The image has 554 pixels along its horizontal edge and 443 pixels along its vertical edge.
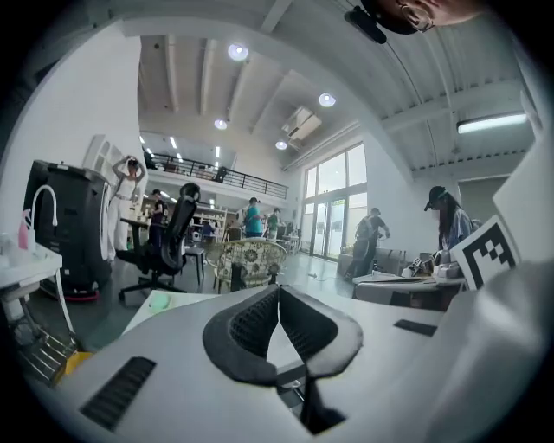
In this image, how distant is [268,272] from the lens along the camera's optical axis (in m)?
0.776

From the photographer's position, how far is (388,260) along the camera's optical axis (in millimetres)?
2244

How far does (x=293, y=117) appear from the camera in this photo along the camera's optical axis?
13.694ft

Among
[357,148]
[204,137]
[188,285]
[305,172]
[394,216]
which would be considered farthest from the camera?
[305,172]

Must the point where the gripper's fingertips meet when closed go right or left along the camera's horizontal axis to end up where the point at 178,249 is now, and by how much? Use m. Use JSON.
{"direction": "left", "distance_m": 0.886}

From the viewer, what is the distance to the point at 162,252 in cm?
81.0

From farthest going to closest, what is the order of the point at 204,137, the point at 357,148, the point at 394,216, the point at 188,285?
1. the point at 204,137
2. the point at 357,148
3. the point at 394,216
4. the point at 188,285

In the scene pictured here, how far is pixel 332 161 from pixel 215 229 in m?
6.047

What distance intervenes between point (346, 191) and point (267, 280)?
4631 mm

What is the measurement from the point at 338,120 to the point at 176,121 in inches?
271.82

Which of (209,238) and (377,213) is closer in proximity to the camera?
(377,213)

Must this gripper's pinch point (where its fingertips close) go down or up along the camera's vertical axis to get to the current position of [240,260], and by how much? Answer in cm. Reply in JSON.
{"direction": "down", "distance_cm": 15.8}

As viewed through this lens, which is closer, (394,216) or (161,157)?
(394,216)

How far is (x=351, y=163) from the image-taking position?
14.136ft

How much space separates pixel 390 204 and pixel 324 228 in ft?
8.930

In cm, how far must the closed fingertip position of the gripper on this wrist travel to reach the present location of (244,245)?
57.2

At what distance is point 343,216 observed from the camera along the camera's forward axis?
4.412 metres

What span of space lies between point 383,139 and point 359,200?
269.6 centimetres

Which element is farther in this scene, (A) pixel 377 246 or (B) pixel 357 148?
(B) pixel 357 148

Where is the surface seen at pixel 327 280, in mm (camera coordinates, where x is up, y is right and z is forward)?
(-1253, 1044, 2460)

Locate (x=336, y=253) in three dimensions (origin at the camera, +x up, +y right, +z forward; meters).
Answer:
(-1.211, 2.127, 4.382)

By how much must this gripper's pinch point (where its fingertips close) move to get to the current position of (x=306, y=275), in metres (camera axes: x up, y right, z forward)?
(-1.178, 0.652, 2.624)

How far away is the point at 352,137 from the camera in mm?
4017

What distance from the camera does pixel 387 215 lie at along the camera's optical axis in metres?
2.704

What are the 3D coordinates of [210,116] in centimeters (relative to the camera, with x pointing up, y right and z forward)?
(480.7, -305.8, 467.2)

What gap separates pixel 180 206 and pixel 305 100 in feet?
17.482

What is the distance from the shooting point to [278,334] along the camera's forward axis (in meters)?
0.335
